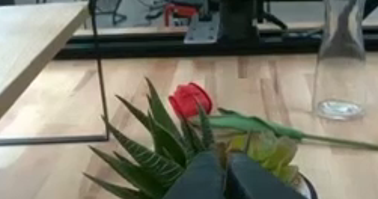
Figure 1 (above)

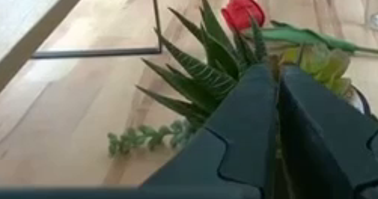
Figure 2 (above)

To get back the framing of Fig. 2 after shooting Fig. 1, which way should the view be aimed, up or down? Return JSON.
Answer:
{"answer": "down"}
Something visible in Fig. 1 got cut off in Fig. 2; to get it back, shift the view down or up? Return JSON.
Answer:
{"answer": "up"}
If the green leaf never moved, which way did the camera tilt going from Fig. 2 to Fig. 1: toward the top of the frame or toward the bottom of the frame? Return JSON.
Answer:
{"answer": "toward the top of the frame"}
